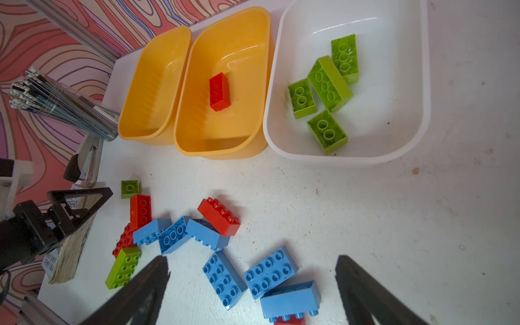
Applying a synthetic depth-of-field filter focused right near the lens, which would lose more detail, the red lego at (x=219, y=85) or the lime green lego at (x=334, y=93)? the red lego
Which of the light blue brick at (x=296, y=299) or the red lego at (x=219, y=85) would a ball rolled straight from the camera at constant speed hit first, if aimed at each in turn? the light blue brick
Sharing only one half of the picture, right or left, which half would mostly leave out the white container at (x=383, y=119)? left
